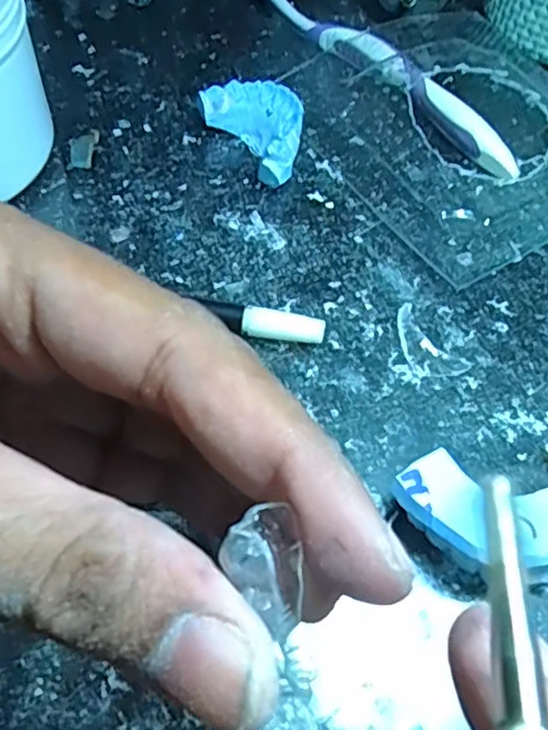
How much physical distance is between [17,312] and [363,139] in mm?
192

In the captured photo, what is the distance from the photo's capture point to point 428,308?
215 millimetres

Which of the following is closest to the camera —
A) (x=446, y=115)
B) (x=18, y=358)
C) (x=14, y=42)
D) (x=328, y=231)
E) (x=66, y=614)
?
(x=66, y=614)

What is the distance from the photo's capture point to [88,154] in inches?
9.36

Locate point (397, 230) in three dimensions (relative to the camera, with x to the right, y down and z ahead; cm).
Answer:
(4.6, -5.0, 23.4)

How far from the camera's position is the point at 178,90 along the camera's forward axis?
0.892ft

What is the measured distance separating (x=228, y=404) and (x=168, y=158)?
17.9cm

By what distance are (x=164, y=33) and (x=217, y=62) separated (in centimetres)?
3.2

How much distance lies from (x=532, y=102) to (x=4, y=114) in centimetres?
21.0

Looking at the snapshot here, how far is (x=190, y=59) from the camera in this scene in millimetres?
286

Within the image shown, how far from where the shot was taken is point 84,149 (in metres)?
0.238

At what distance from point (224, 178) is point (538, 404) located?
141 millimetres

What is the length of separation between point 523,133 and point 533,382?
0.130m

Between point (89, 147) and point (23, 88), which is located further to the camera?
point (89, 147)

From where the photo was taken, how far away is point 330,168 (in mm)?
249

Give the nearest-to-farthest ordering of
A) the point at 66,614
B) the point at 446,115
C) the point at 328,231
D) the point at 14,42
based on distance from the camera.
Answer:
the point at 66,614
the point at 14,42
the point at 328,231
the point at 446,115

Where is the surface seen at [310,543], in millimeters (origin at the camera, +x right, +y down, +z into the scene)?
(5, 25, 90)

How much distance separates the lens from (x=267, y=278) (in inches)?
8.59

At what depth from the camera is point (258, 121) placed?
25.2 centimetres

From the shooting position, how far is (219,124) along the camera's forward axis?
0.255 metres

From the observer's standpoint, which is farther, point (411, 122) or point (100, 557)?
point (411, 122)

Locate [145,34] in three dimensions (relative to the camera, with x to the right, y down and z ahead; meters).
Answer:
(-0.059, -0.152, 0.295)

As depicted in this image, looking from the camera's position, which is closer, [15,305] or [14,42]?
[15,305]
